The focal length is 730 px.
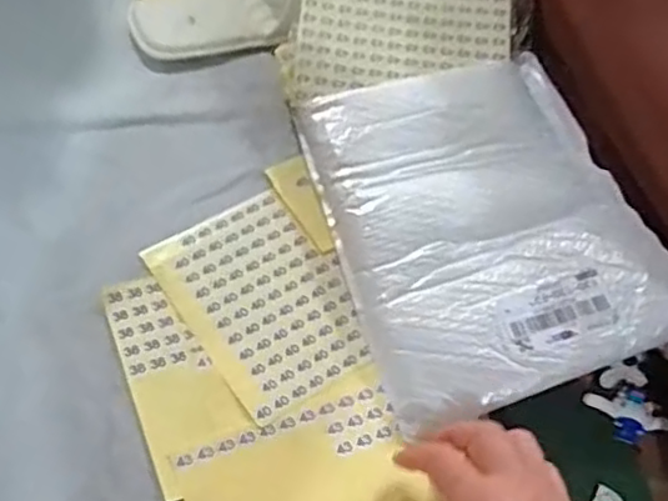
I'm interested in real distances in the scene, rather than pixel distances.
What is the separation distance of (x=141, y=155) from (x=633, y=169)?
1.165 feet

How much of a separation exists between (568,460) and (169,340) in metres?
0.409

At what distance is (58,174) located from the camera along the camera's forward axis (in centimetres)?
53.9

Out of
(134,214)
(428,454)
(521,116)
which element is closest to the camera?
(428,454)

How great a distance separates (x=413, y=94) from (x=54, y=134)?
10.91 inches

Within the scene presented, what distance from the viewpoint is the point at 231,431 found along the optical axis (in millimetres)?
451

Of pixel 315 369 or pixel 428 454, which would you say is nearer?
pixel 428 454

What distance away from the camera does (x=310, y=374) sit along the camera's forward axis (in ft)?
1.585

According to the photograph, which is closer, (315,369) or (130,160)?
(315,369)

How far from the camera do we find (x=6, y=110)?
1.839 ft

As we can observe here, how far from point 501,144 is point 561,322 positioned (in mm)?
155

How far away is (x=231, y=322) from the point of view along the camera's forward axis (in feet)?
1.632

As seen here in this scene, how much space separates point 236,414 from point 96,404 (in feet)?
0.297

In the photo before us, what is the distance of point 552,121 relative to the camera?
593mm

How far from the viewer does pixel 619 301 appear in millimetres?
485

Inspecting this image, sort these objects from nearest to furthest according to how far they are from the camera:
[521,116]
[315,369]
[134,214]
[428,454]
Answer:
[428,454] < [315,369] < [134,214] < [521,116]

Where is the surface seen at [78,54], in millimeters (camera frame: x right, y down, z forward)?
(-210, -157, 605)

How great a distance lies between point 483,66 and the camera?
61.3 cm

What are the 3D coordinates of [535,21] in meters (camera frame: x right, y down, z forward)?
(0.156, -0.176, 0.626)

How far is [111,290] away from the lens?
0.493 metres

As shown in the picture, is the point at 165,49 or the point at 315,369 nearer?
the point at 315,369

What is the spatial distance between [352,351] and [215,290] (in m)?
0.105

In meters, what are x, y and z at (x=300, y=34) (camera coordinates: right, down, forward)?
(-0.029, -0.166, 0.605)
